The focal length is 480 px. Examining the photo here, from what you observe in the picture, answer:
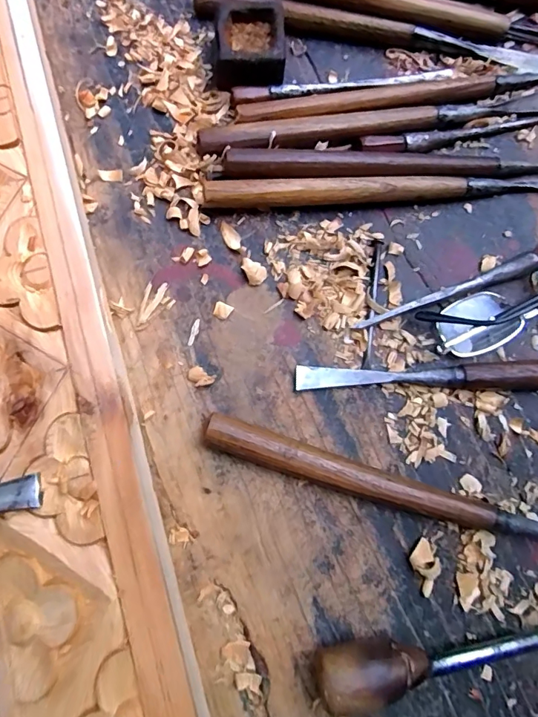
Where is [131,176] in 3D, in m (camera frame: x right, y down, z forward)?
(-0.088, -0.117, 0.292)

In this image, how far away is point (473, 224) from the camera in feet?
0.985

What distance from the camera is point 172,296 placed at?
0.933ft

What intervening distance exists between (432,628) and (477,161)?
0.268 meters

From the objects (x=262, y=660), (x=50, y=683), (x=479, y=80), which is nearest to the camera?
(x=50, y=683)

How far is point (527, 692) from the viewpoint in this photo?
0.889 feet

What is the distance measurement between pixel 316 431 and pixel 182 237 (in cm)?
14.2

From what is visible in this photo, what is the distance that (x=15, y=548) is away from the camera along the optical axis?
0.786 ft

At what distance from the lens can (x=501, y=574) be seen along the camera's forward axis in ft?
0.905

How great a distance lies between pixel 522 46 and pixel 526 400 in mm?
239

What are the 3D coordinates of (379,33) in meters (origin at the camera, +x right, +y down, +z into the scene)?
(0.076, -0.222, 0.305)

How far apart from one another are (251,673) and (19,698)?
10.8cm

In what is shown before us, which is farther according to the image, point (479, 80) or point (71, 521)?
point (479, 80)

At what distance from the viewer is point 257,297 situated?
0.942 ft

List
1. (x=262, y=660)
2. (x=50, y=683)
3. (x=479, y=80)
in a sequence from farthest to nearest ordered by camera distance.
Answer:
(x=479, y=80) → (x=262, y=660) → (x=50, y=683)

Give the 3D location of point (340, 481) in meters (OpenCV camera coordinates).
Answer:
(0.037, 0.062, 0.261)

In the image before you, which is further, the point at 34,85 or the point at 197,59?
the point at 197,59

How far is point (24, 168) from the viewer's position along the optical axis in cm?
26.1

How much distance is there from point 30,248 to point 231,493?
0.573ft

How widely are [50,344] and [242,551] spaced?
15.0cm

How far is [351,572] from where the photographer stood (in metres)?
0.272

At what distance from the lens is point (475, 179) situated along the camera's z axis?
29.0 centimetres

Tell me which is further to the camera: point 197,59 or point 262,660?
point 197,59
